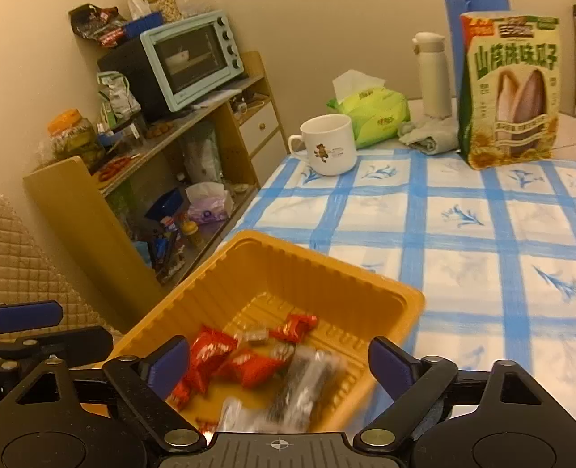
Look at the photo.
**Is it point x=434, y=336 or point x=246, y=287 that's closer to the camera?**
Point x=434, y=336 is in front.

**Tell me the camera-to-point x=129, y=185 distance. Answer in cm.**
114.1 centimeters, roughly.

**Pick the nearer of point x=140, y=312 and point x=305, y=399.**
Point x=305, y=399, by the look of it.

